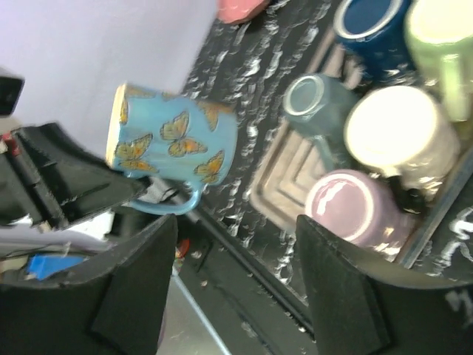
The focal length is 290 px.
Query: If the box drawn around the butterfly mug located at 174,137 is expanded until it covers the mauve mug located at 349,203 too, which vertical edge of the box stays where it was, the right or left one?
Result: left
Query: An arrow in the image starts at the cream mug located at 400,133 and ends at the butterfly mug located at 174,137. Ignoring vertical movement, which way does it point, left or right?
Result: left
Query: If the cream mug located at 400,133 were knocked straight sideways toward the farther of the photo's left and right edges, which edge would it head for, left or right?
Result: left
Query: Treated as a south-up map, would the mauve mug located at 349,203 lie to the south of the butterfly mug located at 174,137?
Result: no
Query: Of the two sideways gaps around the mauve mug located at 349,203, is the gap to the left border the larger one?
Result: yes
